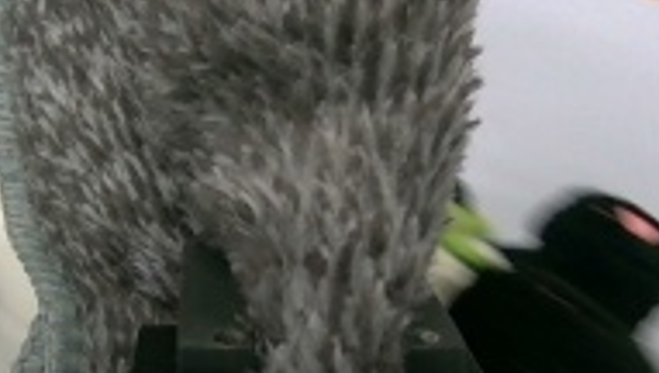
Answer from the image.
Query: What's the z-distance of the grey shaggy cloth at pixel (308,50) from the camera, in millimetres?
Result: 89 millimeters
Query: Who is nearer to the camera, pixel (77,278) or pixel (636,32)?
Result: pixel (77,278)
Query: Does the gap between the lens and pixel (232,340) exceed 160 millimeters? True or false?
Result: false
